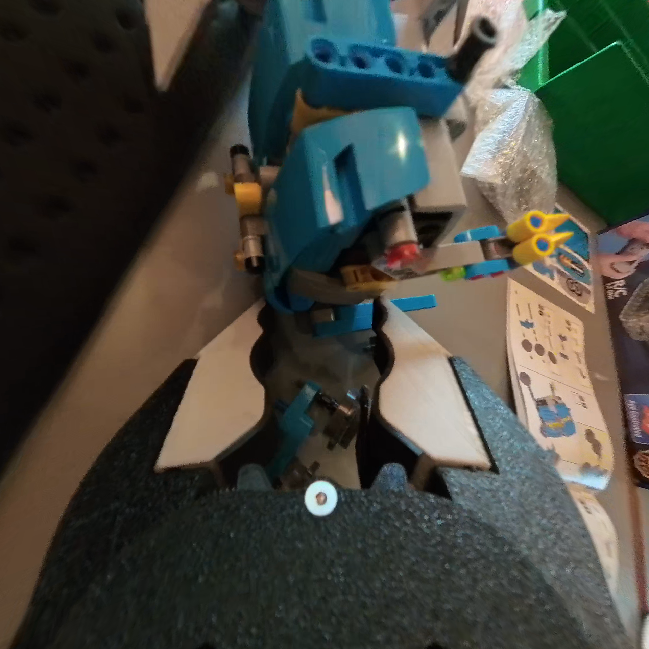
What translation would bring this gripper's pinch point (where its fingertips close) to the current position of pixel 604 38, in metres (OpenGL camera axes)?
(0.379, 0.371, -0.215)

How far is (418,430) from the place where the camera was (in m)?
0.068

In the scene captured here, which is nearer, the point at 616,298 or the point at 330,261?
the point at 330,261

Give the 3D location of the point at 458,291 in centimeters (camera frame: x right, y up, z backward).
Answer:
(11.8, 2.9, -24.1)

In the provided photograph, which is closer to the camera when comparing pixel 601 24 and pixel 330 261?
pixel 330 261

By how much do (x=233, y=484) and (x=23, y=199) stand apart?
0.454ft

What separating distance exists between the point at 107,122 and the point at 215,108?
0.064 meters

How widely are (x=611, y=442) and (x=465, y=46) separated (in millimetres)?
413

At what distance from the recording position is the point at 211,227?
0.160 metres

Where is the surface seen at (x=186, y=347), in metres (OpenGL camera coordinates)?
(-0.072, -0.012, -0.142)

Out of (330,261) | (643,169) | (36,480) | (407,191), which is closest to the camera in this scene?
(407,191)

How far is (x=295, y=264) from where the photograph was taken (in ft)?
0.286

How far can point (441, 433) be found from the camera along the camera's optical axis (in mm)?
67

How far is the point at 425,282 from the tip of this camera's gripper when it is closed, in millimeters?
113

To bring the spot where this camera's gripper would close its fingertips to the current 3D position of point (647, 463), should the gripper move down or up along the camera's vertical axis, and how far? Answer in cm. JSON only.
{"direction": "down", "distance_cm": 16.5}

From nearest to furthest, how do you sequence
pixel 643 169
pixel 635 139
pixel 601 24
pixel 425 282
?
pixel 425 282 < pixel 635 139 < pixel 643 169 < pixel 601 24

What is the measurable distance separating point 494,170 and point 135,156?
27.6cm

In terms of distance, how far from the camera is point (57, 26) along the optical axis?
0.409 feet

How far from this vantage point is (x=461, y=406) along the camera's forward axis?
0.244 ft

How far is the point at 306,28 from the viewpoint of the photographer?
6.9 cm

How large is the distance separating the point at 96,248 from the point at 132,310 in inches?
1.23

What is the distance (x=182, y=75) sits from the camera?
0.147 meters

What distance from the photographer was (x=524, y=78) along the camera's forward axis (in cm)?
30.7

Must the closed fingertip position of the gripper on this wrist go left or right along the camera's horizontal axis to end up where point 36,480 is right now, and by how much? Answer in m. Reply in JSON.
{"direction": "left", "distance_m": 0.115}

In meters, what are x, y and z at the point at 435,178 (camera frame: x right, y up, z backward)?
(0.030, 0.040, -0.074)

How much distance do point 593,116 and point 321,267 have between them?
40.2 cm

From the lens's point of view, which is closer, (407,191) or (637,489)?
(407,191)
